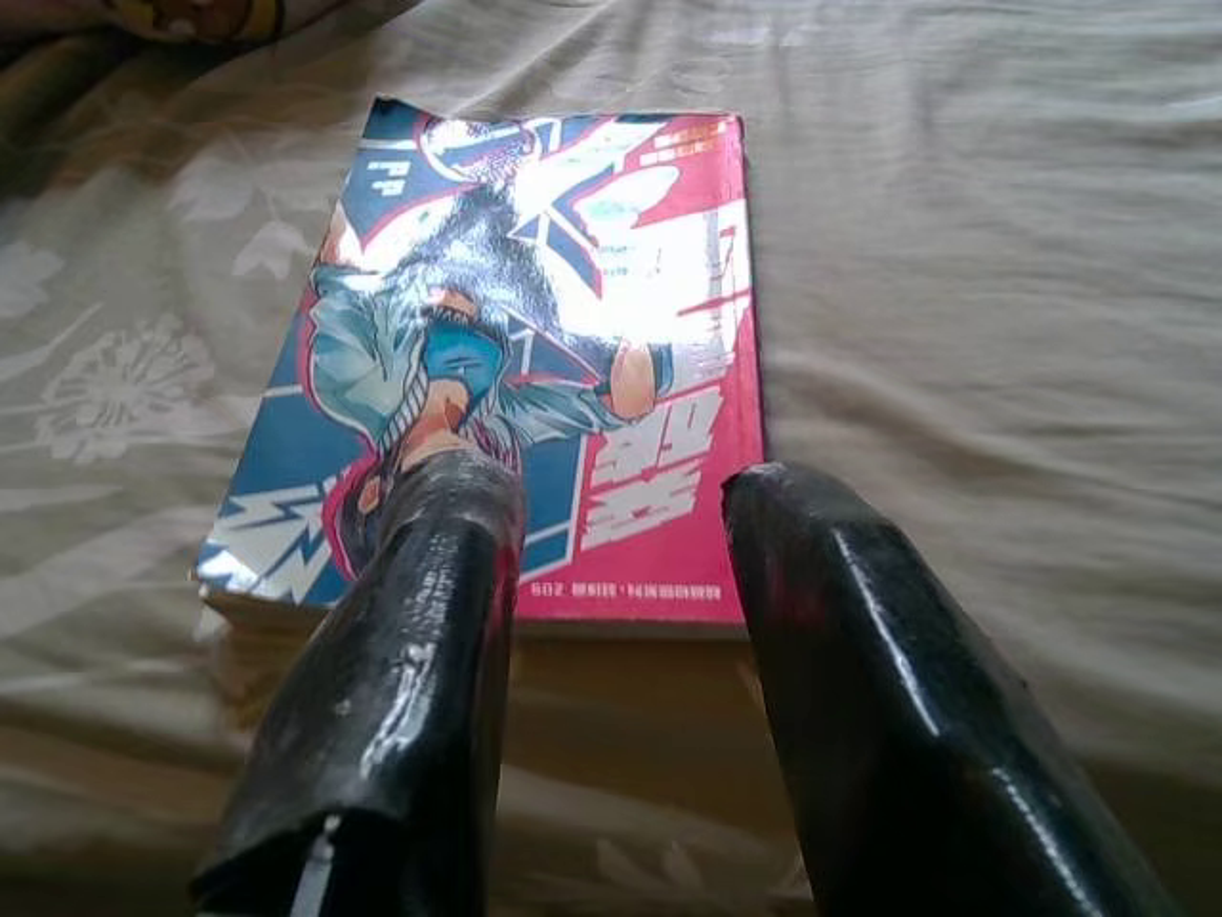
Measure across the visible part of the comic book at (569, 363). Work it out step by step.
Actual size ≈ 15.2 cm
Endpoints: (282, 355), (757, 369)
Size in the image = √((757 − 282)² + (369 − 355)²) = 475 px
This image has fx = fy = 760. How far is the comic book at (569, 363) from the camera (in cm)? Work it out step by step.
Depth = focal length × actual size ÷ size in the image = 760 × 15.2 ÷ 475 = 24.3 cm
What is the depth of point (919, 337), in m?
0.250
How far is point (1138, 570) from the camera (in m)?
0.203
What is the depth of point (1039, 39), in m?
0.344
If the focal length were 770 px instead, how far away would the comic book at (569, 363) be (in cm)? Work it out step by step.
Depth = focal length × actual size ÷ size in the image = 770 × 15.2 ÷ 475 = 24.6 cm
